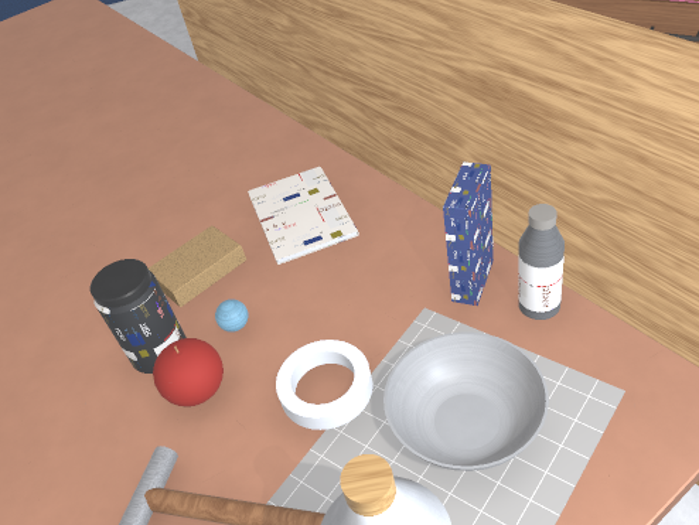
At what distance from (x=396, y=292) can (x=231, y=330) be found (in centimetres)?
22.3

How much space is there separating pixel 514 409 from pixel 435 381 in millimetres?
94

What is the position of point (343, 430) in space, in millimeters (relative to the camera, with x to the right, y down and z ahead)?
(-7, 190, 774)

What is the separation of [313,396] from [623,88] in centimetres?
61.6

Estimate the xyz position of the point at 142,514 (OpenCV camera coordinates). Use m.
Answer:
(-0.215, 0.262, 0.717)

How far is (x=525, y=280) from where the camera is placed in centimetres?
80.9

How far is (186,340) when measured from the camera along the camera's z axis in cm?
82.0

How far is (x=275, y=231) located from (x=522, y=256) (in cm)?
39.8

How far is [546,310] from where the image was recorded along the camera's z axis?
0.830 m

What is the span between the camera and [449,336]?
77.9 centimetres

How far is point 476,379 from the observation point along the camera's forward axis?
30.77 inches

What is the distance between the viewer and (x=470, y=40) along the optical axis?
118.0 cm

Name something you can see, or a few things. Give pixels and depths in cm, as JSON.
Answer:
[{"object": "ball", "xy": [231, 316], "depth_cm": 88.5}, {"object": "book", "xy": [302, 215], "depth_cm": 105.0}, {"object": "hammer", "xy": [201, 508], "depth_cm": 70.8}, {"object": "bowl", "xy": [466, 401], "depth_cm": 77.0}]

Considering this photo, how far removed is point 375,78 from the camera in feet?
4.881

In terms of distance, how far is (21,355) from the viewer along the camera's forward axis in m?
0.948

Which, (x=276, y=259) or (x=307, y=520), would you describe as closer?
(x=307, y=520)
